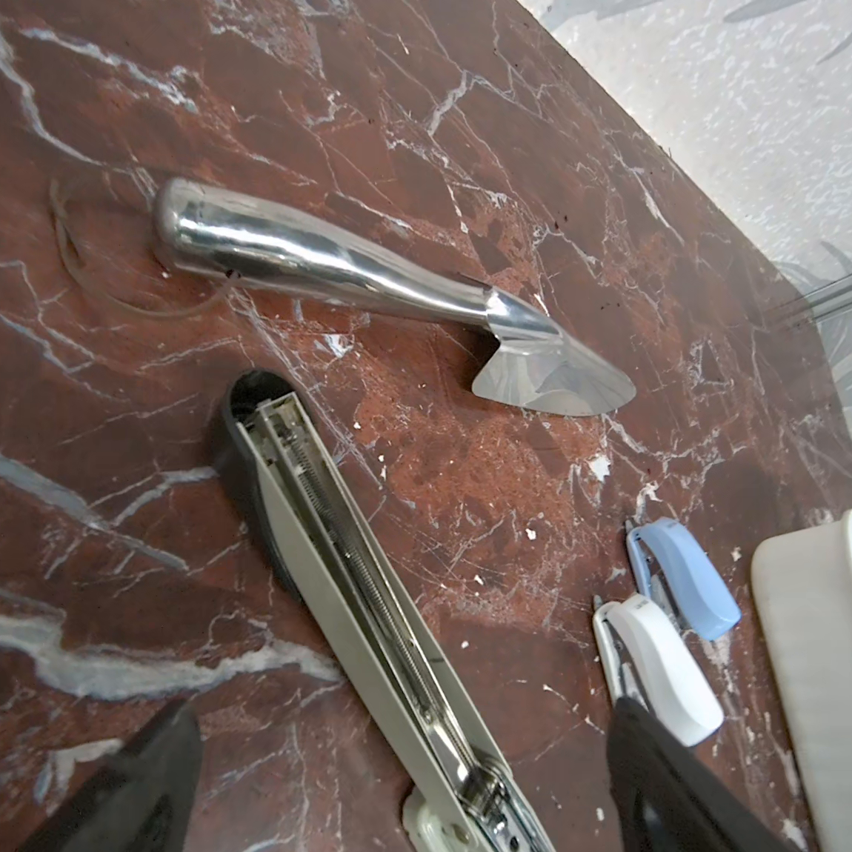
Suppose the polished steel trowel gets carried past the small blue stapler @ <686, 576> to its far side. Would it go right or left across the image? right
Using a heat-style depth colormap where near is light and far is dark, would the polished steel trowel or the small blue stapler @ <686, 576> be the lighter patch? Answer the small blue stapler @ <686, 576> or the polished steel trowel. the polished steel trowel
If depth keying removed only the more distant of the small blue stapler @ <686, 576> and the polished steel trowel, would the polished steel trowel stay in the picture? yes
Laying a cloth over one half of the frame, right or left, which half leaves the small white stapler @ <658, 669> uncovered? left
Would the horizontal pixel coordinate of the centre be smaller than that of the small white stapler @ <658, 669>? yes
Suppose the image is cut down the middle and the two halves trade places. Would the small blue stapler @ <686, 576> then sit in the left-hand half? yes
